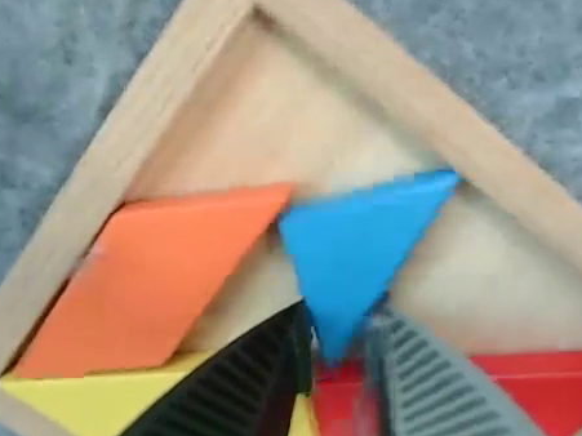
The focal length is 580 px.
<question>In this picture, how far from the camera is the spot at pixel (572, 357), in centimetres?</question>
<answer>Somewhere near 11.4 centimeters.</answer>
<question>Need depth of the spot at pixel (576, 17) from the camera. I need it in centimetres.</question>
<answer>9.6 centimeters or so.</answer>
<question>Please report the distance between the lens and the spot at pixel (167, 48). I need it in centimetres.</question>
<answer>10.1 centimeters, roughly.</answer>
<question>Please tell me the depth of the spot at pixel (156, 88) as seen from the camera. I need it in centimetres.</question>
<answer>10.3 centimeters, roughly.</answer>
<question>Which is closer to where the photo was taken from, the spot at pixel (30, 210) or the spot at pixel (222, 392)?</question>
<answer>The spot at pixel (222, 392) is nearer the lens.</answer>
